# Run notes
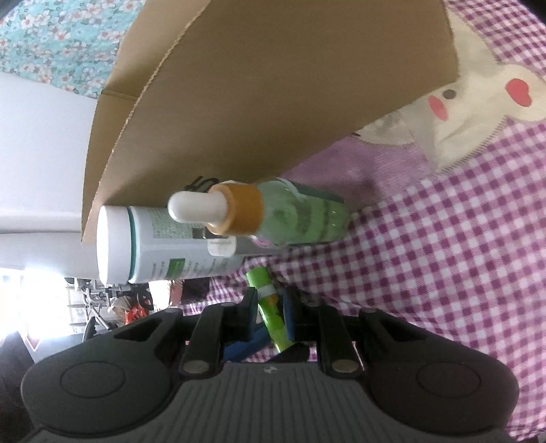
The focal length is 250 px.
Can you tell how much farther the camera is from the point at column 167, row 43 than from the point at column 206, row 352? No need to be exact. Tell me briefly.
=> Around 15 centimeters deeper.
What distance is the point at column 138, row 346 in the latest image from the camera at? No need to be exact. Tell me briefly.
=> Depth: 6 centimeters.
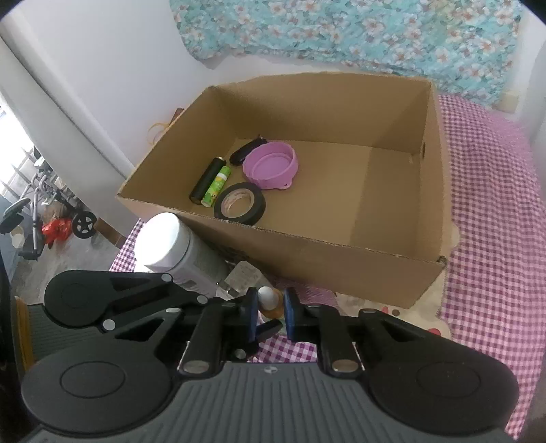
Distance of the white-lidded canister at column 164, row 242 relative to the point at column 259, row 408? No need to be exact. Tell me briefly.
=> Just about 17 centimeters.
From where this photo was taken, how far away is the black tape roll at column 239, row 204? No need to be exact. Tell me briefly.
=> Roughly 31 centimeters from the viewpoint.
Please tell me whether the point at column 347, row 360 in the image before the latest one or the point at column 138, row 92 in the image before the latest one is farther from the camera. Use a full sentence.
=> I'd go with the point at column 138, row 92 in the image before the latest one.
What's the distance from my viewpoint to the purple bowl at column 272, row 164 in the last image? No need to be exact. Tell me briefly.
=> It's 32 centimeters away.
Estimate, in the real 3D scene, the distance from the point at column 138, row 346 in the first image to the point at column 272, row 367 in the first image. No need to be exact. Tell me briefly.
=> About 4 centimeters.
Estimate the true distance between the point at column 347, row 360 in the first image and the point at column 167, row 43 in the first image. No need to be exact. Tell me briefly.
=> Straight line: 32 centimeters.
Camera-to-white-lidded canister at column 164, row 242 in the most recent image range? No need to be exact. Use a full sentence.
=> The camera is 19 centimeters from the white-lidded canister at column 164, row 242 in the most recent image.
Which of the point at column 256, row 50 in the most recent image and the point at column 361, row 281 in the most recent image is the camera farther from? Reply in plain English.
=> The point at column 256, row 50 in the most recent image, I'd say.
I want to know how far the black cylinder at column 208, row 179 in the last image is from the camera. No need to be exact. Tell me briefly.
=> It's about 33 centimeters away.
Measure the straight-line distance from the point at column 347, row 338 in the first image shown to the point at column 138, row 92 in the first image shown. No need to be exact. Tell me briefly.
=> roughly 35 centimeters
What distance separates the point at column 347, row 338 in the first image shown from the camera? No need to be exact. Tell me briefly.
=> It's 7 centimeters away.
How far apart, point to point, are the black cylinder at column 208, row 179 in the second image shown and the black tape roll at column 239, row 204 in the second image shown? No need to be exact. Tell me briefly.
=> Best guess: 6 centimeters.
